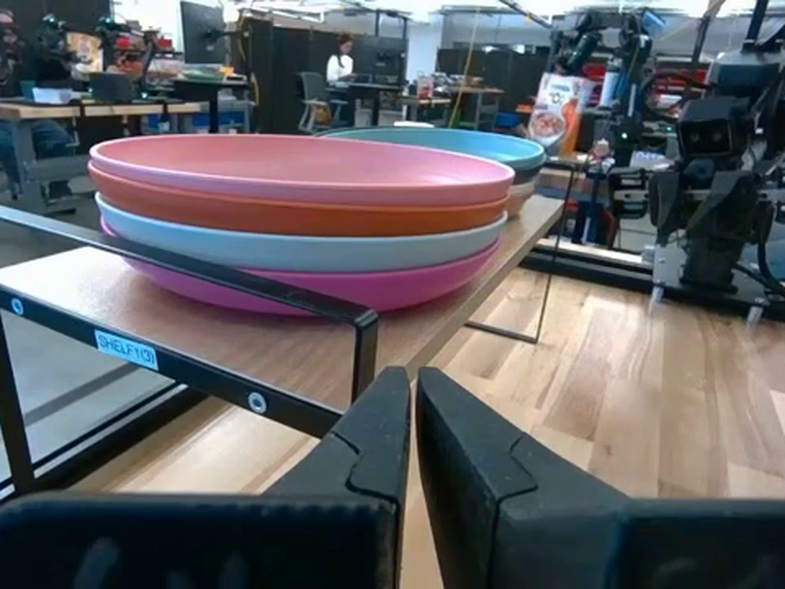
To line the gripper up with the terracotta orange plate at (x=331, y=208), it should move 0.02 metres to the left and 0.02 metres up.
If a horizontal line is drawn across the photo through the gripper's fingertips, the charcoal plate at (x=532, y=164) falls above it.
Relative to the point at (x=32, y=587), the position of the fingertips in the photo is higher.
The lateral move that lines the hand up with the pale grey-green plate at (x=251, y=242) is 0.05 metres to the left.
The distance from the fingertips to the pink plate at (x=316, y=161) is 0.26 metres.
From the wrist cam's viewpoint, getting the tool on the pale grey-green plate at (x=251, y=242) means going up.
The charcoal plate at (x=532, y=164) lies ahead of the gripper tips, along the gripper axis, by 0.29 metres.
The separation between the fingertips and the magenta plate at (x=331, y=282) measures 0.09 metres.
